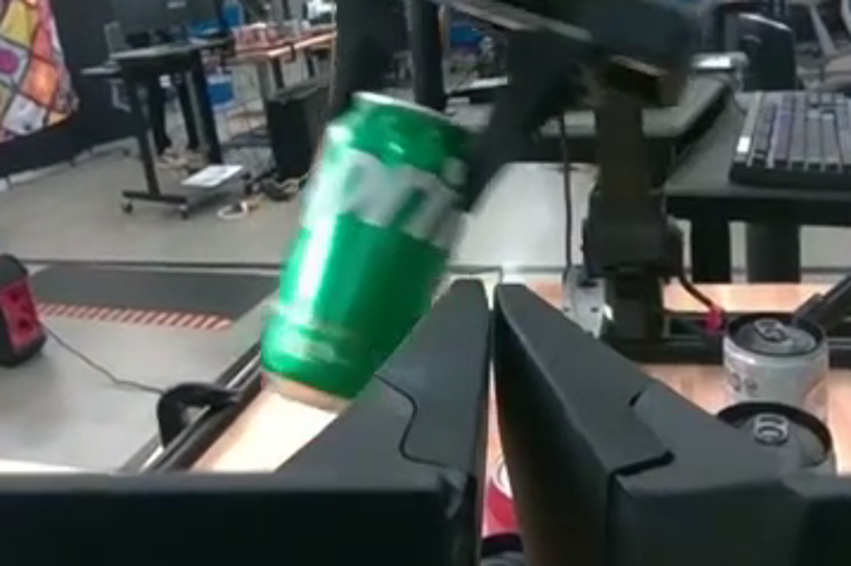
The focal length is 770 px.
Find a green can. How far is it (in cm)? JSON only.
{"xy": [363, 242], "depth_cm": 28.8}
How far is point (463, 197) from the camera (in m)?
0.30
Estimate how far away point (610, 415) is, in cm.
6.7
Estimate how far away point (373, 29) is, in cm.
33.5
